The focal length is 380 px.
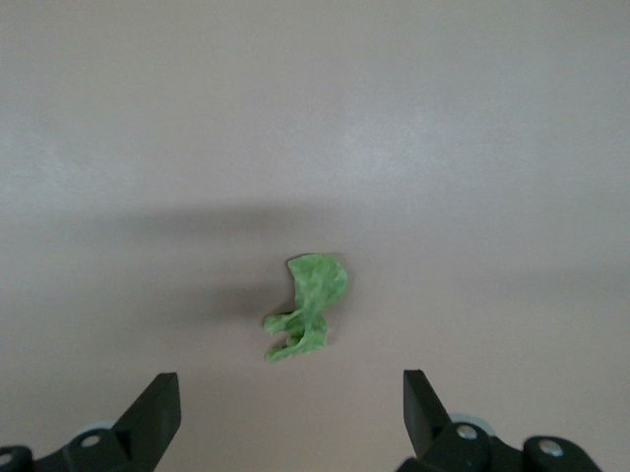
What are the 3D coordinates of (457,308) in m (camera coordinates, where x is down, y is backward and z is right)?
(0.076, -0.408, 0.150)

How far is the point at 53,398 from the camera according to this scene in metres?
0.430

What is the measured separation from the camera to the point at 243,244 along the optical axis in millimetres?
402

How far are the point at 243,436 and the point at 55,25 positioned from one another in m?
0.475

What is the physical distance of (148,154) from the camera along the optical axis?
1.280 feet

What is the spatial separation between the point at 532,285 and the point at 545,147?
14.5 centimetres

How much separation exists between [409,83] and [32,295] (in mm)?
459

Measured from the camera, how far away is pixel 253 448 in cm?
43.6

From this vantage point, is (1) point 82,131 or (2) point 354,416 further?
(2) point 354,416

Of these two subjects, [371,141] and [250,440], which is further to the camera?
[250,440]

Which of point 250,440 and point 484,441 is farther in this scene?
point 250,440

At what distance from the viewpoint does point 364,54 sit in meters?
0.373

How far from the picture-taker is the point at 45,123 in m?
0.387

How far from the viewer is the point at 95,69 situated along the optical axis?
37.9 centimetres

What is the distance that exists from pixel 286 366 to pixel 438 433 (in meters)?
0.328

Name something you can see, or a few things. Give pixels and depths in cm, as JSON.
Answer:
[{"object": "lettuce", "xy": [310, 306], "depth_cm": 39.3}]

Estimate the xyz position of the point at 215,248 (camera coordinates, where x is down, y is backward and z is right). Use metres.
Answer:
(0.011, -0.403, -0.108)

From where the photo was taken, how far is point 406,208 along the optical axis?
39.4cm
